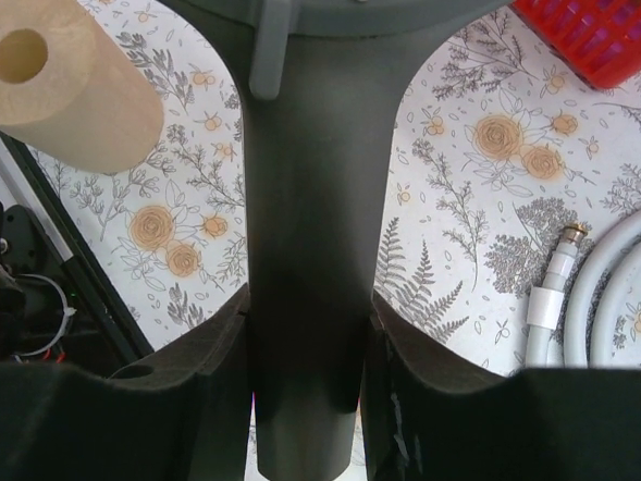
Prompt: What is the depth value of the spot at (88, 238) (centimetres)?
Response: Looks like 36.8 centimetres.

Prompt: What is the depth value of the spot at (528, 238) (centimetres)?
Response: Looks like 34.2 centimetres.

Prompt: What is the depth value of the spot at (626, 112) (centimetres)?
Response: Looks like 35.3 centimetres.

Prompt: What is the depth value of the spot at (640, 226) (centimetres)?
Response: Looks like 32.5 centimetres.

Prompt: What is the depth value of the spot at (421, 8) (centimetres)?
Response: Looks like 7.4 centimetres.

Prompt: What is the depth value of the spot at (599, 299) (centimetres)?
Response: Looks like 32.9 centimetres.

